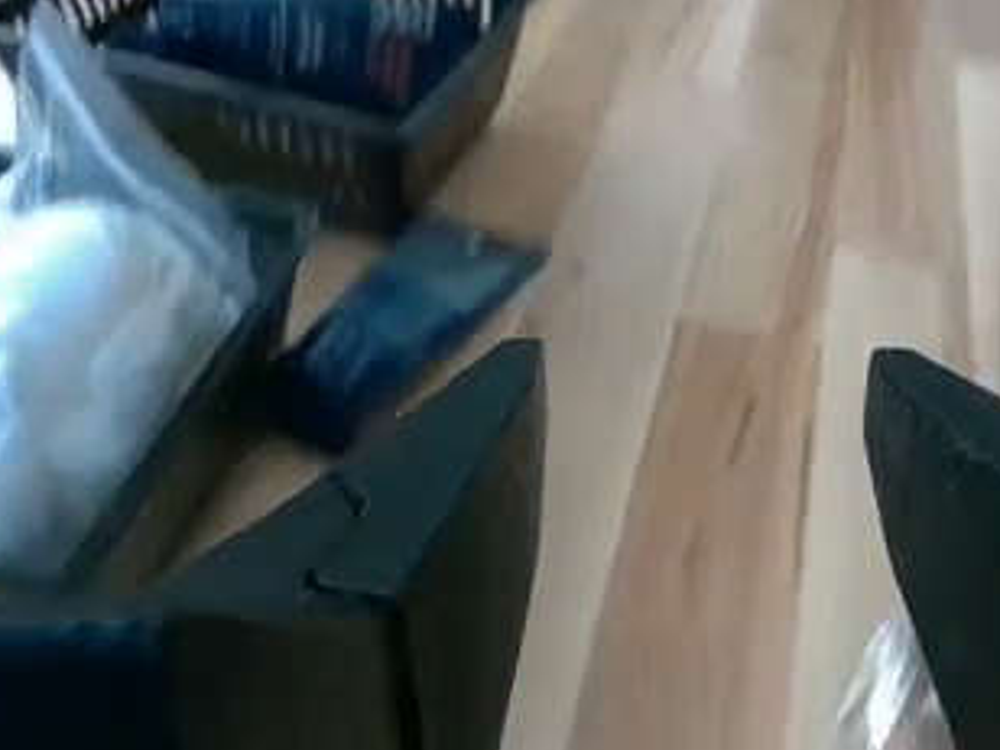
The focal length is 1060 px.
Q: Would you say the blue packet located at (449, 277) is wider than 0.02 m?
A: yes
Q: From the camera, how far is the blue packet located at (449, 277) in metres?
A: 0.307 m
